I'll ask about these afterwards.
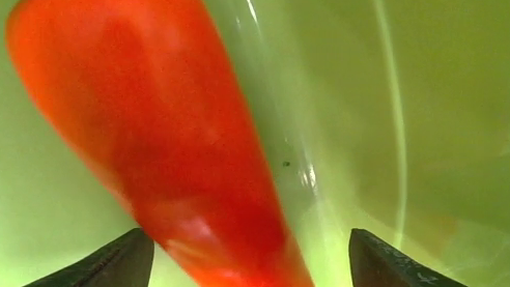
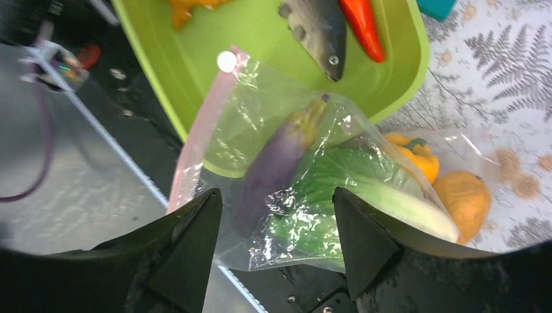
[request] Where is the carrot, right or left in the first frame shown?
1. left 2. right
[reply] 1
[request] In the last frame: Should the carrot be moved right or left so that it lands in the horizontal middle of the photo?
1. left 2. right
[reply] 1
